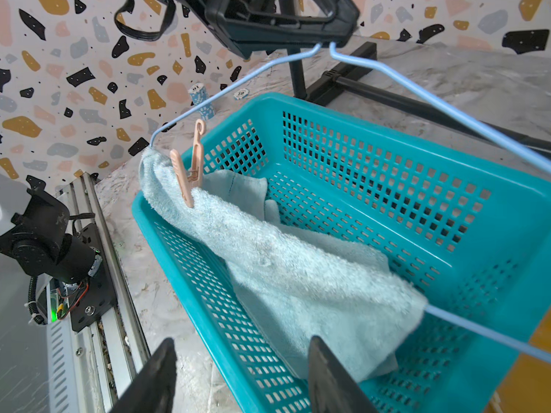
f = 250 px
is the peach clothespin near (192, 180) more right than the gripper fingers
no

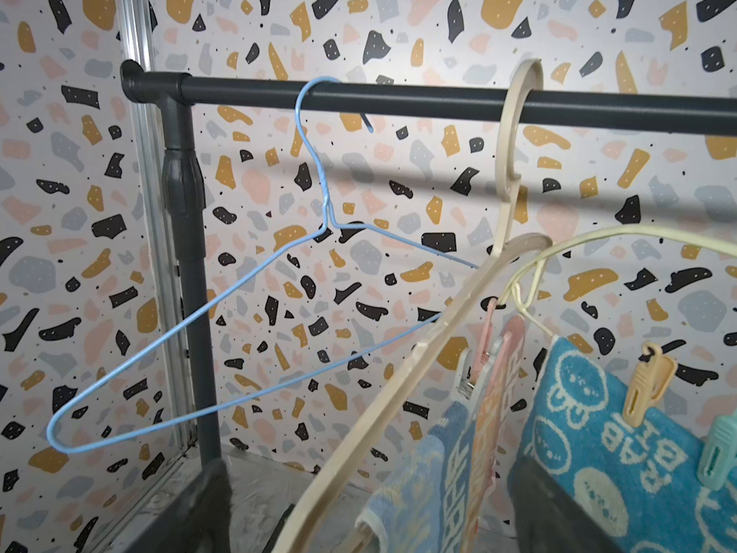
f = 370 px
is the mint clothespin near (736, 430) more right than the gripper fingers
yes

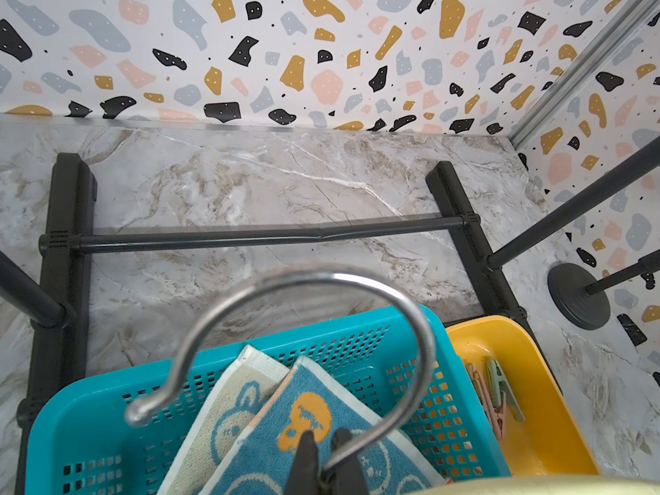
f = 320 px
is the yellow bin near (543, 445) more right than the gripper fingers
yes

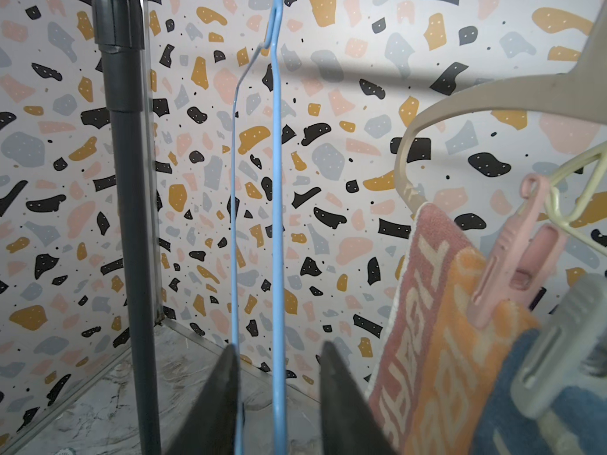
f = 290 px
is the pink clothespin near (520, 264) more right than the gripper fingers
yes

